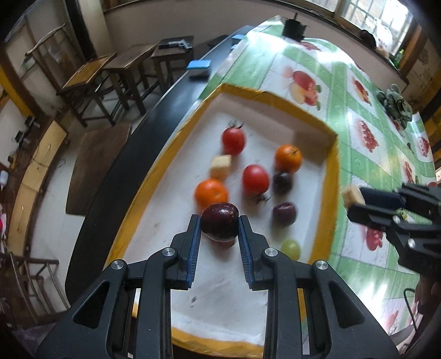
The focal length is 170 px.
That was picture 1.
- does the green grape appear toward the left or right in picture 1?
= right
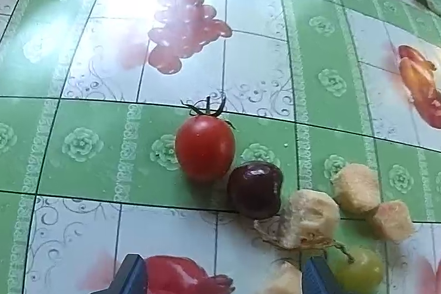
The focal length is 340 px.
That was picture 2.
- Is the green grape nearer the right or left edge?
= right
